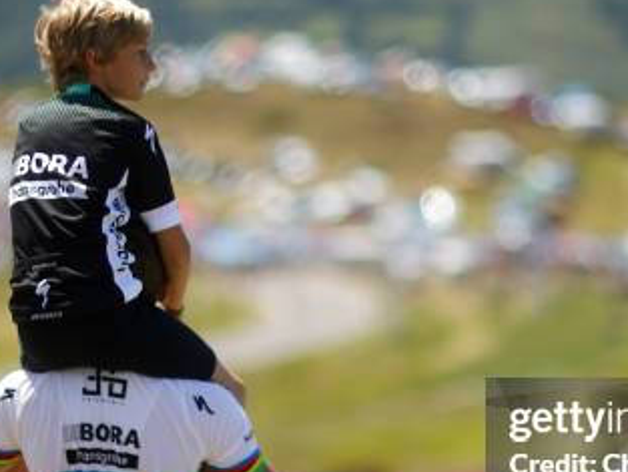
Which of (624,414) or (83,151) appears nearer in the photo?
(83,151)

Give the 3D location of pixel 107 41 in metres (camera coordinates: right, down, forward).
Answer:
(-0.44, -0.42, 6.42)

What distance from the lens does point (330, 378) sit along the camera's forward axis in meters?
78.5

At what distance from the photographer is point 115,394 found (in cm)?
620

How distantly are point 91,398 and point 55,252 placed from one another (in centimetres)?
32

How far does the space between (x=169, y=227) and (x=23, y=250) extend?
0.33m

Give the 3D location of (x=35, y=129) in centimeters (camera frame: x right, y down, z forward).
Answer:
(-59, -23, 635)

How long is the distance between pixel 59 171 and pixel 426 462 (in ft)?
137

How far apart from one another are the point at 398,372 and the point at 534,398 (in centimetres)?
7174

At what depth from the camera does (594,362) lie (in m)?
73.8

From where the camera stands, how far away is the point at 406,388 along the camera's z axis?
75.9 metres

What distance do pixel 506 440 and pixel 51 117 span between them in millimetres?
2233

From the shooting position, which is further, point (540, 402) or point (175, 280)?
point (540, 402)

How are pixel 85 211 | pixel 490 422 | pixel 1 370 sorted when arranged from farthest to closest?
pixel 1 370
pixel 490 422
pixel 85 211

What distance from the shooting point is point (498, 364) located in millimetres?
78299

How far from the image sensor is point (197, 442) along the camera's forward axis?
20.5 feet

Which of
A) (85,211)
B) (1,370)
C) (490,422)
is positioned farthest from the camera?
(1,370)

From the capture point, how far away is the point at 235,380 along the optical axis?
6675mm

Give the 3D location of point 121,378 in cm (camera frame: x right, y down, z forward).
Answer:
(-40, 30, 623)

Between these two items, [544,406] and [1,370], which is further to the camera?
[1,370]

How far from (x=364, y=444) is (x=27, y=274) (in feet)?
159

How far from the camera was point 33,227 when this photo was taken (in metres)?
6.26

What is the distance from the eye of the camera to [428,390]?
75.1 m
